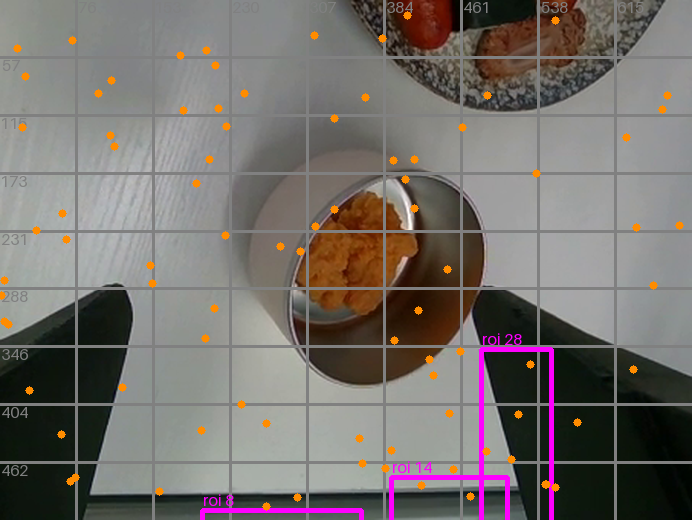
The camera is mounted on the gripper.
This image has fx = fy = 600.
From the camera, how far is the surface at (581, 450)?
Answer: Approximately 9.8cm.
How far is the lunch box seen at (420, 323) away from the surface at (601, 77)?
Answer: Best guess: 21.2cm.
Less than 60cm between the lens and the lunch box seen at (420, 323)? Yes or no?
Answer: Yes
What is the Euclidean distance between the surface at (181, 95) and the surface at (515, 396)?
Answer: Around 21.5cm, point to point.
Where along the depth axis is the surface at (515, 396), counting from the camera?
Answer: Somewhere near 12.7cm.
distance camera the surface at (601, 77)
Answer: The camera is 40.0cm from the surface at (601, 77).
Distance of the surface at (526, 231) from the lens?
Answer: Depth: 41.9cm.
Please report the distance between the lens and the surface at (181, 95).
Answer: It's about 27.5cm away.
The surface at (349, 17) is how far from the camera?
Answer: Close to 30.0cm.
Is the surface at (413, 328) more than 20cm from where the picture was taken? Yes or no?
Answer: Yes
